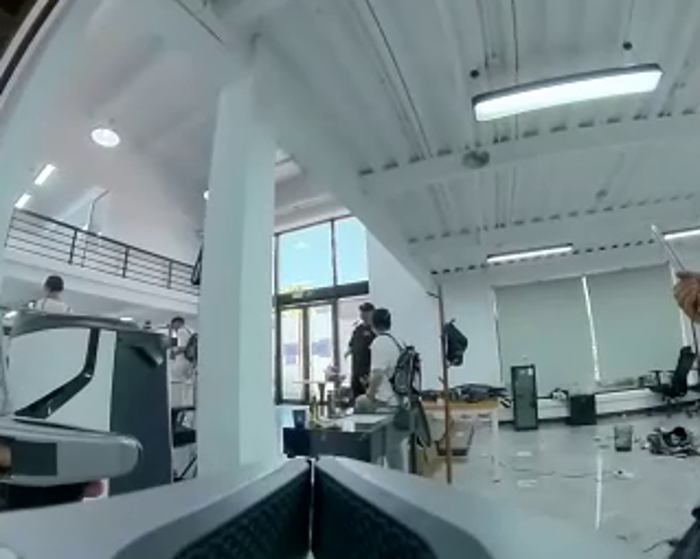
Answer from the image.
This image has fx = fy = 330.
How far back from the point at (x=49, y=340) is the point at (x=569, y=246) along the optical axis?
about 308 cm
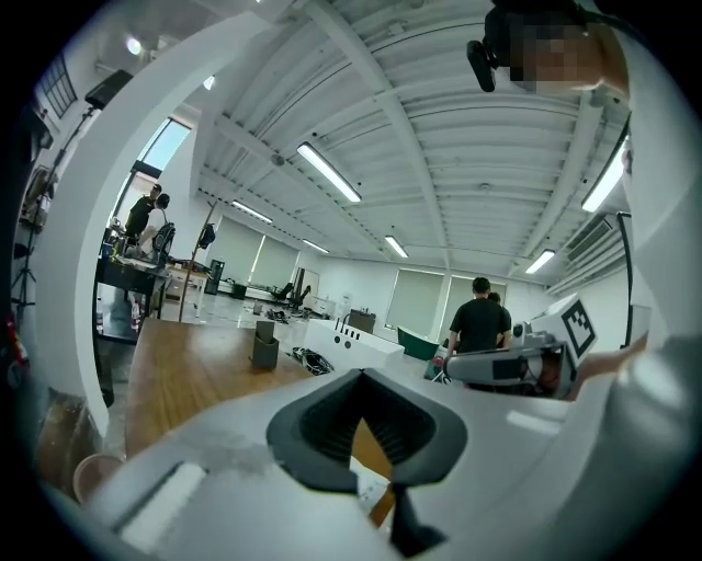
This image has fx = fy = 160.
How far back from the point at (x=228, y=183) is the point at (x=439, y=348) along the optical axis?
about 96 cm
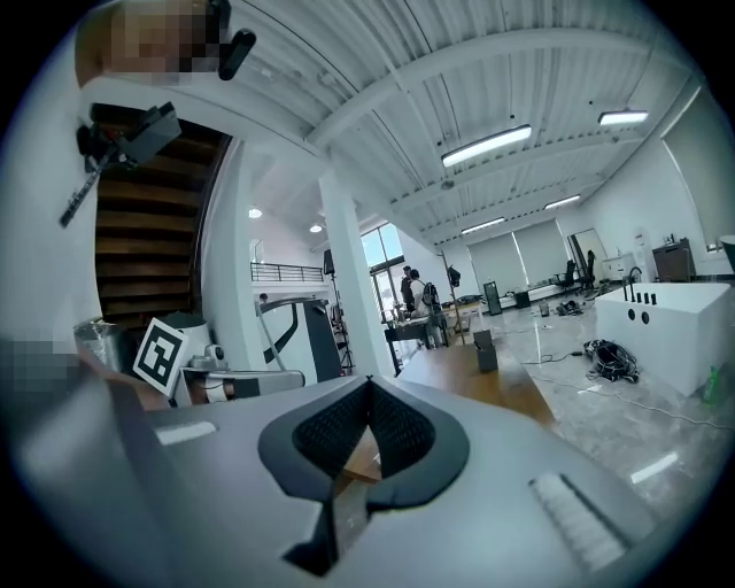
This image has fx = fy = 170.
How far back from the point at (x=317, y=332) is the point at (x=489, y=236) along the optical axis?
about 267 cm
